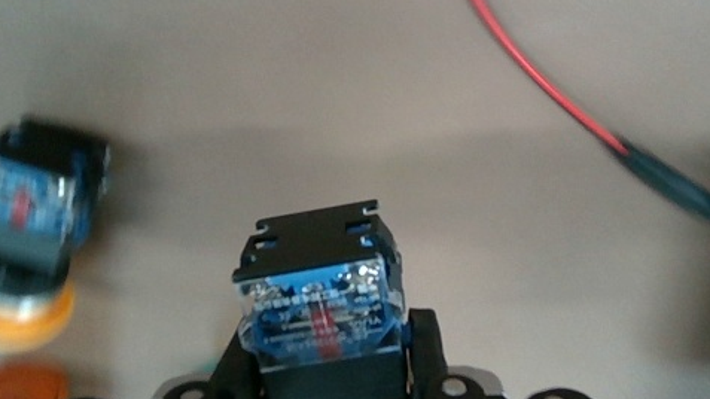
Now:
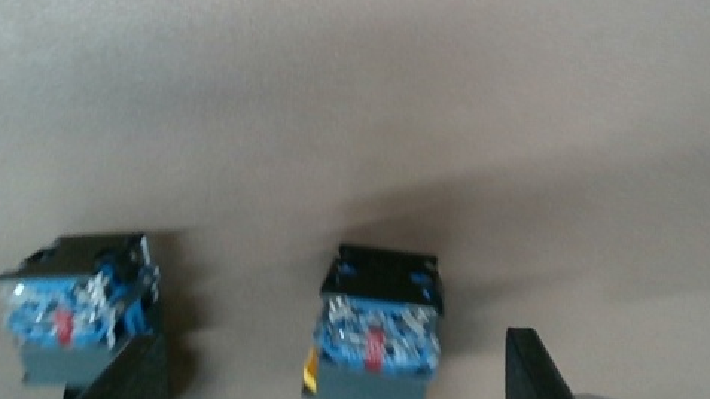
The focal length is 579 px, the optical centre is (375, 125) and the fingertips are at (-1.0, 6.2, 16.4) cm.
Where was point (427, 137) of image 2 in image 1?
[107, 40]
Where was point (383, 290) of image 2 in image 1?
[37, 158]
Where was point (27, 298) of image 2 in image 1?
out of view
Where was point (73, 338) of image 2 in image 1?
out of view
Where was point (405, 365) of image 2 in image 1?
[46, 222]
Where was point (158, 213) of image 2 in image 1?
out of view
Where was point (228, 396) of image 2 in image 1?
out of view
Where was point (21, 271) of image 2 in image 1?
out of view
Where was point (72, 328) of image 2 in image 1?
out of view
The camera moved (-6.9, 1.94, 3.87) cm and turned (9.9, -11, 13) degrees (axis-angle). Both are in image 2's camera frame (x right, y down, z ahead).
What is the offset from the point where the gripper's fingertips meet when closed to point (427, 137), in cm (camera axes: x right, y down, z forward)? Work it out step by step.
In image 1: (107, 40)
Lens distortion: small
Corrected for the turn = (107, 40) rotated by (-9.9, 11, -13) degrees = (232, 188)
Parallax in x = 232 - 427 = -195 px
Pixels from centre = 232 - 375 = -143 px
Depth = (focal length * move right - pixels from centre * move ahead) / parallax = (579 * (-6.9) - (-143) * 3.87) / (-195) = (-3995.1 - (-553.41)) / (-195) = -3441.69 / (-195) = 17.6 cm
Right of the camera = (x - centre x) * depth / focal length = (427 - 375) * 17.6 / 579 = 1.6 cm
Down from the camera = (y - centre y) * depth / focal length = (137 - 125) * 17.6 / 579 = 0.4 cm
Offset = (right, down, depth) - fingertips = (1.6, 0.4, 17.6) - (-1.0, 6.2, 16.4) = (2.6, -5.8, 1.2) cm
Between the fingers? no
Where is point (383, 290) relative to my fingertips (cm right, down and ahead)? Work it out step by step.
In image 1: (37, 158)
Lens distortion: small
Corrected for the turn = (37, 158) rotated by (-9.9, 11, -13) degrees = (189, 313)
Parallax in x = 189 - 383 = -194 px
Pixels from centre = 189 - 375 = -186 px
Depth = (focal length * move right - pixels from centre * move ahead) / parallax = (579 * (-6.9) - (-186) * 3.87) / (-194) = (-3995.1 - (-719.82)) / (-194) = -3275.28 / (-194) = 16.9 cm
Right of the camera = (x - centre x) * depth / focal length = (383 - 375) * 16.9 / 579 = 0.2 cm
Down from the camera = (y - centre y) * depth / focal length = (290 - 125) * 16.9 / 579 = 4.8 cm
Offset = (right, down, depth) - fingertips = (0.2, 4.8, 16.9) - (-1.0, 6.2, 16.4) = (1.2, -1.4, 0.5) cm
Between the fingers? maybe
